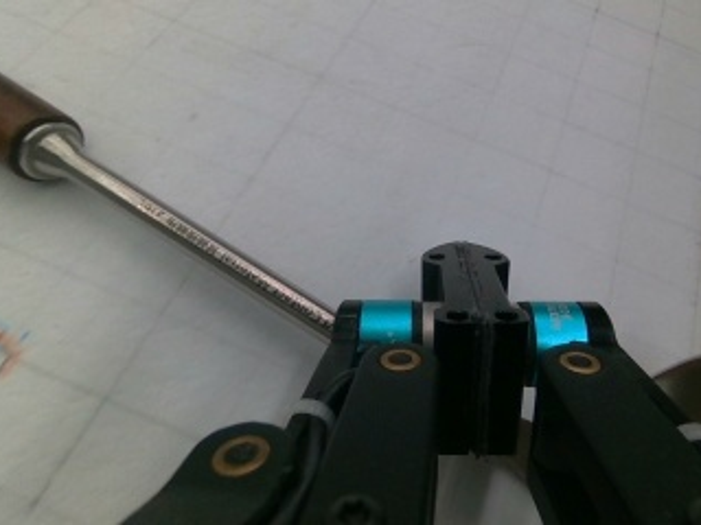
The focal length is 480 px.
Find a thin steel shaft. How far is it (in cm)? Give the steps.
Pixel: (53, 158)
Edge pixels: (27, 138), (326, 304)
Apparent size = √((326 − 27)² + (304 − 138)²) = 342 px
Physical size ≈ 7.7 cm
Distance from the camera = focal length × physical size ÷ apparent size = 480 × 7.7 ÷ 342 = 10.8 cm
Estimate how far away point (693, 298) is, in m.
0.12
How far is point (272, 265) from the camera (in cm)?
11.1
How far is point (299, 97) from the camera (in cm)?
13.4
